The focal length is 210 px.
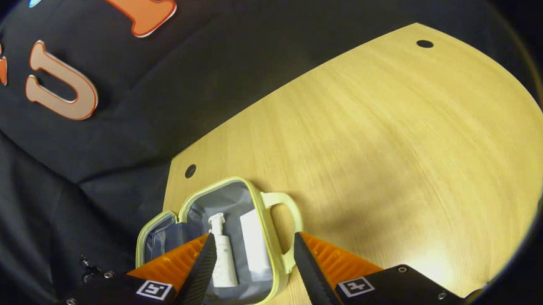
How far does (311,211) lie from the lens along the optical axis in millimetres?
346

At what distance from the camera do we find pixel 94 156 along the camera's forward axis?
1.664 feet

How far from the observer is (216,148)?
0.58 metres

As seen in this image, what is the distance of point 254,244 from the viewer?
349 mm

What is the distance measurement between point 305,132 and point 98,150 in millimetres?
670

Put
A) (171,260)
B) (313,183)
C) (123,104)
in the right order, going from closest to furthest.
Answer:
(171,260)
(313,183)
(123,104)

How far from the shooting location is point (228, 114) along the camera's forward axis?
1.931 feet

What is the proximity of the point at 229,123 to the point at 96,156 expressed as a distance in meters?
0.51

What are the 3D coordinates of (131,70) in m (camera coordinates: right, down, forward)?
(-0.327, -0.226, 0.352)

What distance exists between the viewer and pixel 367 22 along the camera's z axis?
393 mm

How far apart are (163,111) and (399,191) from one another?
59.5cm

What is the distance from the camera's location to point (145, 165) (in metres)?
0.65

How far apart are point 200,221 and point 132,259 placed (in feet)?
1.75

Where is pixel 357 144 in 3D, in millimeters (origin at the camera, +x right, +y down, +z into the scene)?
(170, -18, 367)

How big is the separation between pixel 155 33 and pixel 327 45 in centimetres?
42.6

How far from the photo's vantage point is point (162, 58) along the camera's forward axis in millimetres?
362

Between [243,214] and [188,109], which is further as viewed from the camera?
[188,109]

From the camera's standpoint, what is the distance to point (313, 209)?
34.5 centimetres

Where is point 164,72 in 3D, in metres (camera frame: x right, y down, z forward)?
(-0.251, -0.220, 0.395)

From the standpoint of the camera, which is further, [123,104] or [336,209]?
[123,104]

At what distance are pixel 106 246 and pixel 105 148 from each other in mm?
419

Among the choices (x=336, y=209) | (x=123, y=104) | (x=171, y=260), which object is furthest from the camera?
(x=123, y=104)

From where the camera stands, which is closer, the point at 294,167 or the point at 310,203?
the point at 310,203
